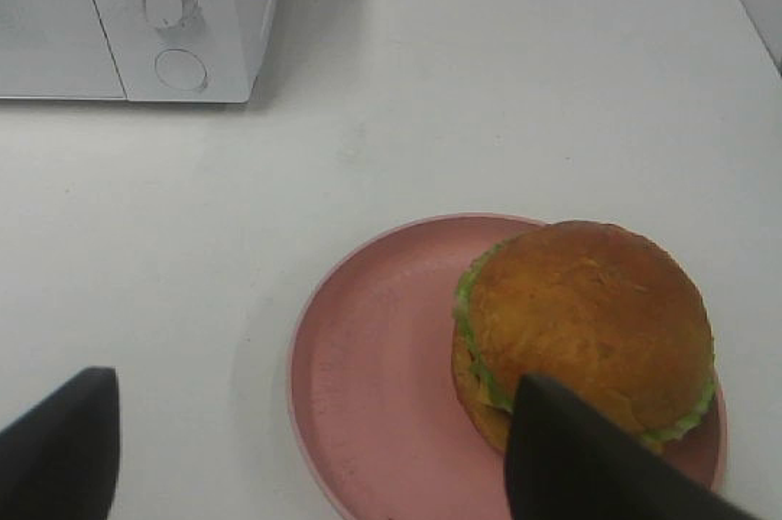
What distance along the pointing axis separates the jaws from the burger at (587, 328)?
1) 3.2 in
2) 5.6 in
2)
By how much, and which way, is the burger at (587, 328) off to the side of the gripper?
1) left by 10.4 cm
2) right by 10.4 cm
2)
